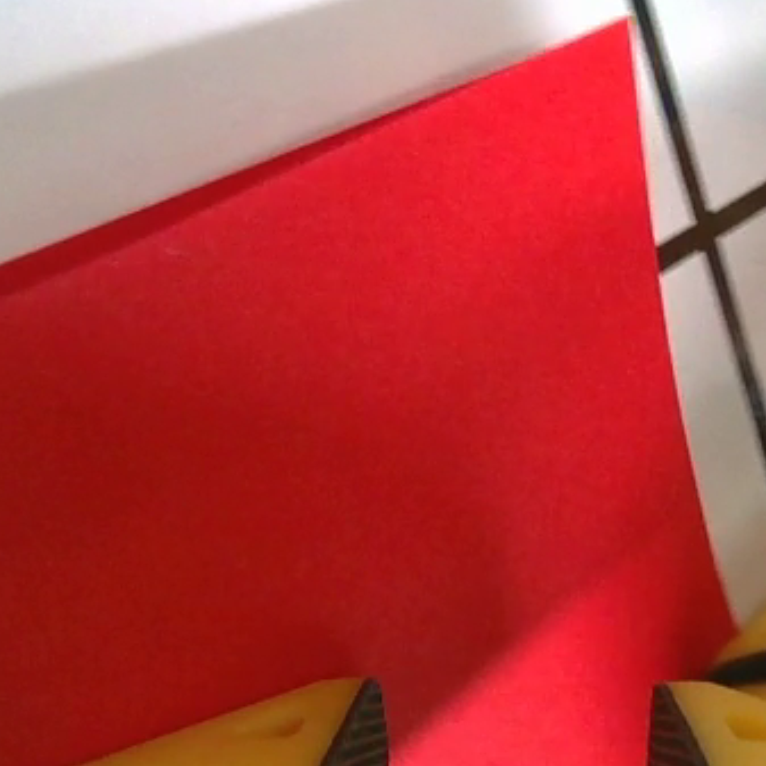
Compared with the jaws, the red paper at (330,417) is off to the left.
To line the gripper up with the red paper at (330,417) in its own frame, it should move 0.019 m left and 0.030 m up.
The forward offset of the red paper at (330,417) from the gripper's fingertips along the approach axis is 0.012 m.
